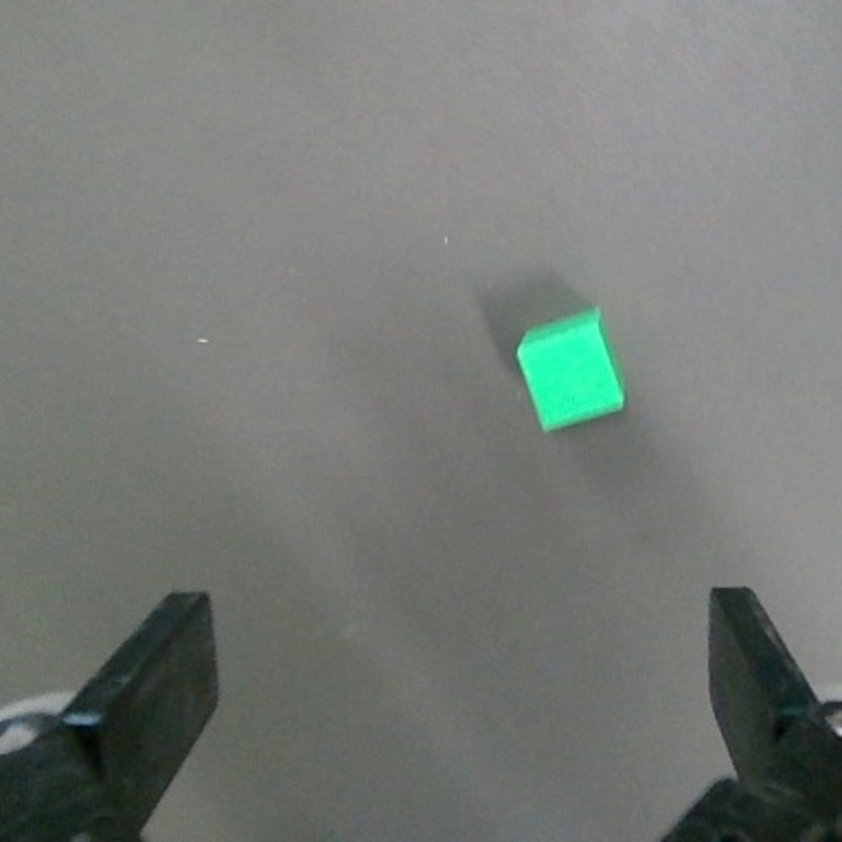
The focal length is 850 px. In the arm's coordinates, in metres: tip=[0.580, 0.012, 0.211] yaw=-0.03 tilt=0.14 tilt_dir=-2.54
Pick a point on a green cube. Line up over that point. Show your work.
Green cube: at (566, 354)
Where the gripper would land: (545, 397)
Gap right in the picture ≈ 0.008 m
Gap up in the picture ≈ 0.018 m
Picture right, in the arm's axes = (cos(yaw), sin(yaw)) = (cos(-0.03), sin(-0.03)) = (1.000, -0.030)
Picture up, in the arm's axes = (-sin(yaw), cos(yaw)) = (0.030, 1.000)
Move = gap right · picture right + gap up · picture up = 0.008 · (1.000, -0.030) + 0.018 · (0.030, 1.000) = (0.009, 0.018) m
Goal = tip + move = (0.580, 0.012) + (0.009, 0.018) = (0.589, 0.030) m
Length of the move = √(0.009² + 0.018²) = 0.02012 m
Lined up before the move (within 0.02 m)? 0.02012 ≥ 0.02, so no
